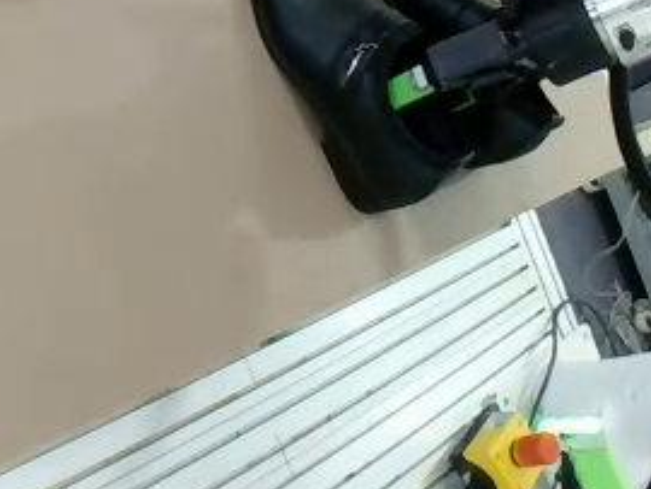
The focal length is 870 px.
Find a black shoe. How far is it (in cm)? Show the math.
Location: (336, 39)
Edge pixels: (290, 82), (407, 19)
Apparent span = sqrt((407 - 290)**2 + (82 - 19)**2) = 133 px
Actual span ~ 10.4 cm
Distance from the camera = focal length * actual span / apparent span = 870 * 10.4 / 133 = 68.0 cm
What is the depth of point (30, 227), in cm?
51.3
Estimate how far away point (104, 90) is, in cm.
57.2
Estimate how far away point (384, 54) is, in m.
0.657
